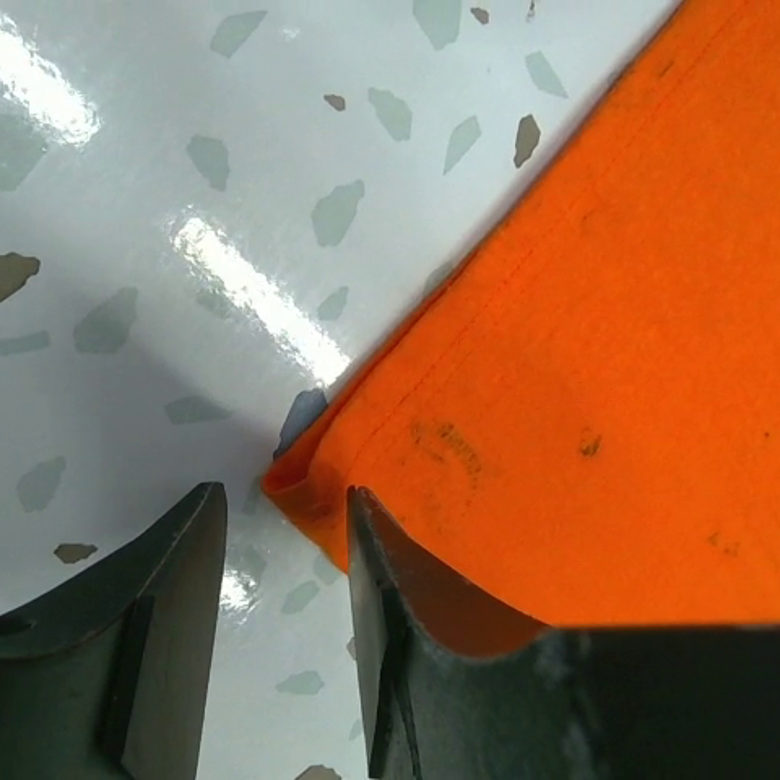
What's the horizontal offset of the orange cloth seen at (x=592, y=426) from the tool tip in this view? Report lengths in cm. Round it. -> 9 cm to the right, approximately.
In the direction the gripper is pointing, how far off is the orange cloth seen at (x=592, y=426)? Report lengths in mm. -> Still 37 mm.
